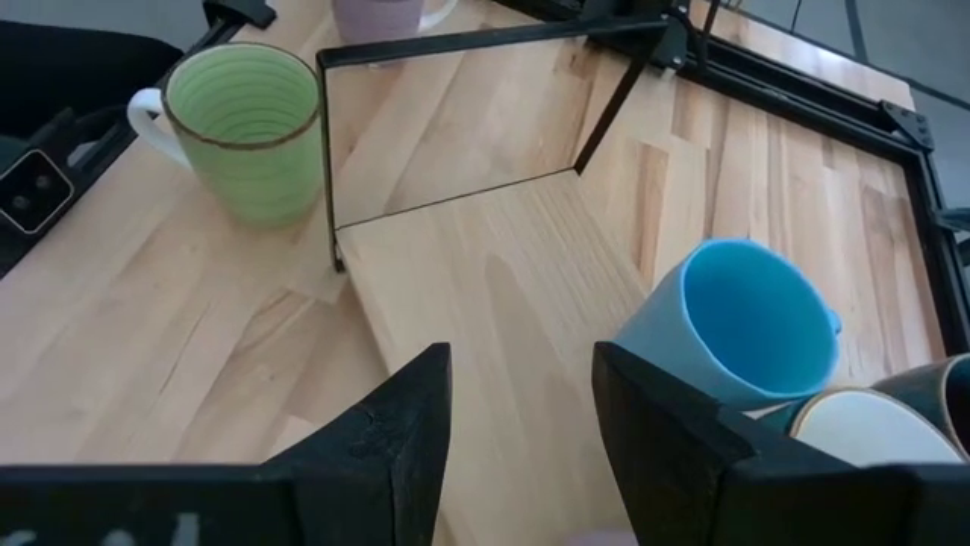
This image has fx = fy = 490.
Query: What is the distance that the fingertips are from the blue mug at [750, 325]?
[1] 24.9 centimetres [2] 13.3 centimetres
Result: 1
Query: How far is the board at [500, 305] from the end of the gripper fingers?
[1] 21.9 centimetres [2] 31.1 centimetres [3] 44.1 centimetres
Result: 1
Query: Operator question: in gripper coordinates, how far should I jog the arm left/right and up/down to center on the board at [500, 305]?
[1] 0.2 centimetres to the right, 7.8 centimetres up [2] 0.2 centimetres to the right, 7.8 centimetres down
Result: 2
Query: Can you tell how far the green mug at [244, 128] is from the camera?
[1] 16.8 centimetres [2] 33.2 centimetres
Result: 2
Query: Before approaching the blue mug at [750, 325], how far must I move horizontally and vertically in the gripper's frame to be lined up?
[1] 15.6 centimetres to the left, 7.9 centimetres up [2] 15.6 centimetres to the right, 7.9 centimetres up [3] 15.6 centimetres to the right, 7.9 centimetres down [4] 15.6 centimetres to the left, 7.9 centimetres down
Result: 3
